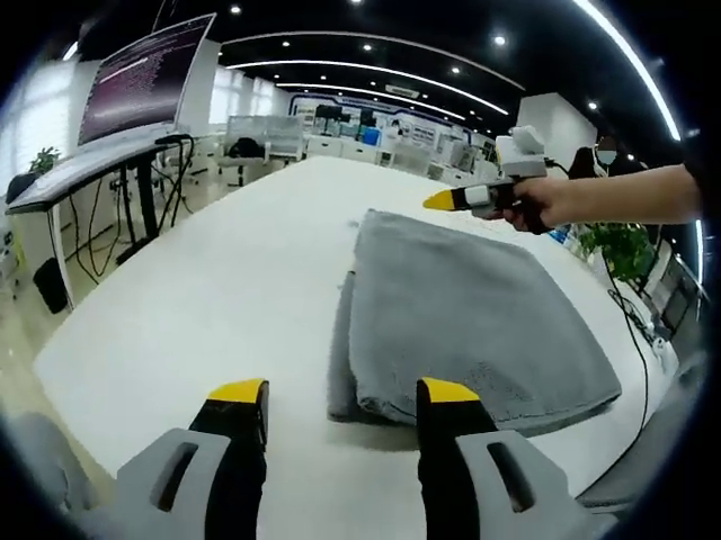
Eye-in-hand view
Distance from the surface at <286, 362> to the surface at <461, 311>? Report lengths in millimeters. Reply in plain English. distance from the surface at <461, 311> to the surface at <286, 362> is roughly 168 mm
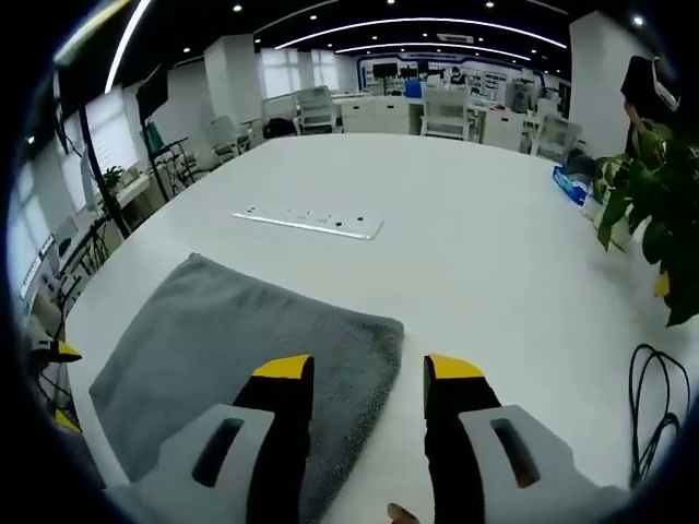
Distance from the surface at <487, 124> to the surface at <300, 60>? Report lengths in millimeters. Reply in plain English. distance from the surface at <300, 60> to the surface at <487, 124> is roughly 5222 mm
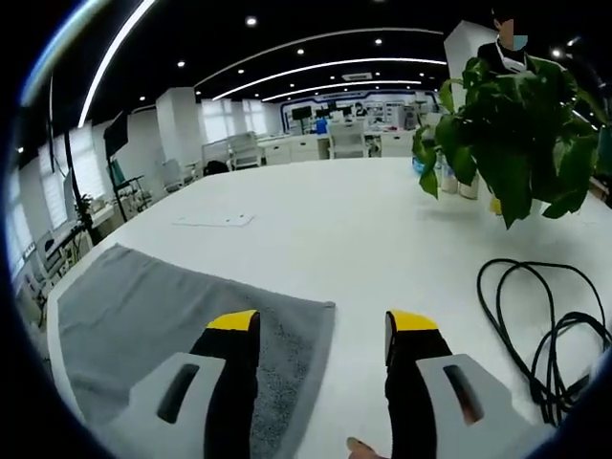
Distance from the surface at <252, 156> to the surface at <171, 89>? Report lengths in millimeters. Reply in plain English. distance from the surface at <171, 89> to the surface at <252, 156> is roughly 2909 mm
